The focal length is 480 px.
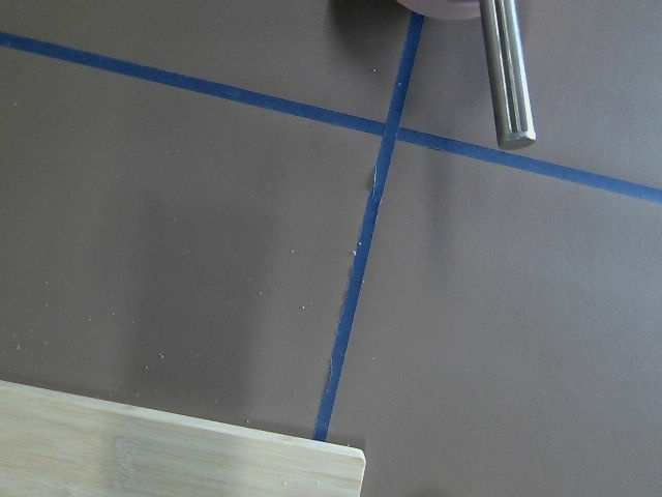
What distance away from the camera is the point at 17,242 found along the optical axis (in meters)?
0.351

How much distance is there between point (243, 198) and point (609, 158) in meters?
0.280

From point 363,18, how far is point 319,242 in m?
0.171

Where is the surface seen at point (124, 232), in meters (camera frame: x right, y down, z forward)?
(-0.153, -0.011, 0.354)

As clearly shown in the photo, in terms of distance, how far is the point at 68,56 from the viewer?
0.350 meters

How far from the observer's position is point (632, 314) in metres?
0.368

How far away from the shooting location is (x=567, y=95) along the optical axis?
0.363 m

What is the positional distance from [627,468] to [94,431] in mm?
402

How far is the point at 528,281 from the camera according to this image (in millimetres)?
364

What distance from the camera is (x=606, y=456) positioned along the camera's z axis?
1.210 feet

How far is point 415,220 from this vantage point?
360mm

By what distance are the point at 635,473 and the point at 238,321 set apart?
329mm

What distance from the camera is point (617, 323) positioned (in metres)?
0.367

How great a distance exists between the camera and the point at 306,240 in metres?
0.358

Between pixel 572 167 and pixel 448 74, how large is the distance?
0.118 metres

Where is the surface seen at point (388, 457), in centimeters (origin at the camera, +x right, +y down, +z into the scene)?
(4.2, 15.9, 36.2)

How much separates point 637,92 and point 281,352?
336mm

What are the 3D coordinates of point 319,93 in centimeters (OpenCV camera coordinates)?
(-1.0, -11.4, 35.6)
